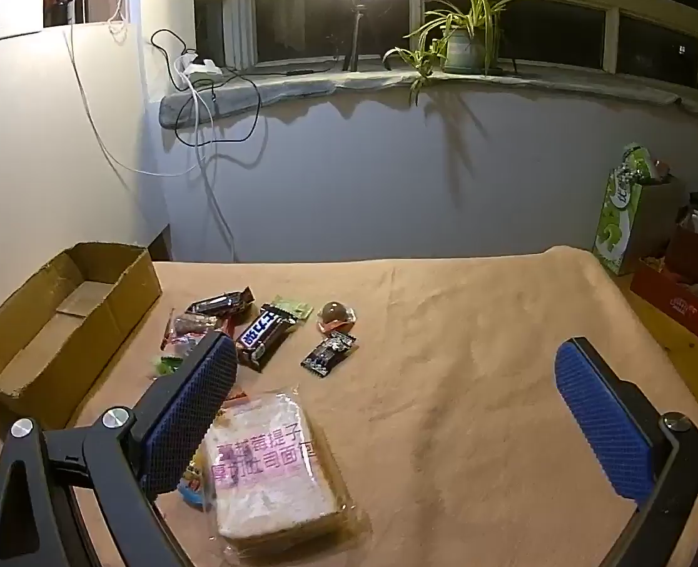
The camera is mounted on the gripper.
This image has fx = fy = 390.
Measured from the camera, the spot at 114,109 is 649mm away.
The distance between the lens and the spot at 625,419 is 65mm.
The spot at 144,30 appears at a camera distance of 673mm.
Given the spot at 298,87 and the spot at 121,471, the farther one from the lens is the spot at 298,87.
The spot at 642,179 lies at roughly 676mm from the camera.
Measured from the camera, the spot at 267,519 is 205mm away.
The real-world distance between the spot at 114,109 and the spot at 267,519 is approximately 806mm.
